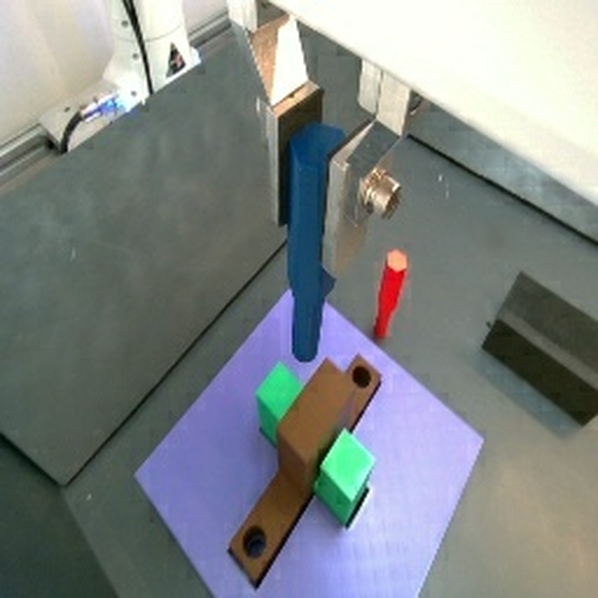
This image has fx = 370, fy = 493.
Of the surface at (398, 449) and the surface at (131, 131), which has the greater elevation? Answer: The surface at (131, 131) is higher.
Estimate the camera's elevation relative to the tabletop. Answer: It's 384mm up.
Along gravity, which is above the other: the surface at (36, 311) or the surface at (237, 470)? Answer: The surface at (36, 311) is higher.
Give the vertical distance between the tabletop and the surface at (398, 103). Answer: Its height is 326mm.
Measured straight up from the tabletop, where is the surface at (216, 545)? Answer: Its height is 54mm.
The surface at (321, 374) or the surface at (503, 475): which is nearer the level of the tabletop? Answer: The surface at (503, 475) is lower.
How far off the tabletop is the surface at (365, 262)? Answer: It's 0mm up.
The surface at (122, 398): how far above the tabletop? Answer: Its height is 17mm.
